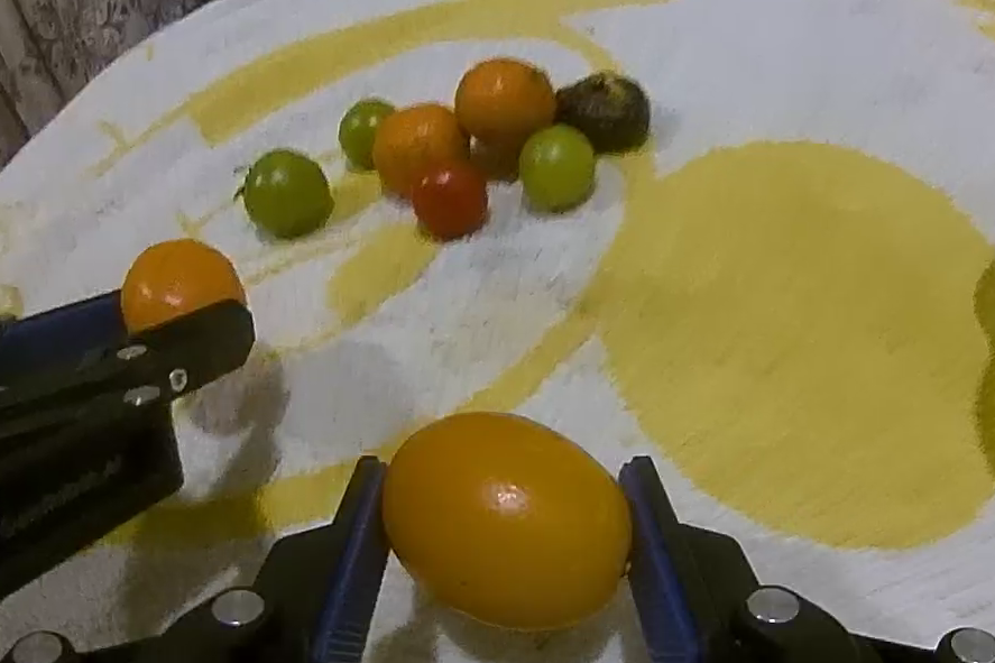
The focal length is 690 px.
From the camera's view, which side of the dark brown fruit seen at <609, 108> should you push, right or left, to slide it toward the red tomato seen at <448, 194>?
(A) right
(B) left
(A) right
Were this image turned on its side counterclockwise, would the dark brown fruit seen at <609, 108> be shown above or below the red tomato seen at <448, 194>?
(A) below
(B) above
(B) above
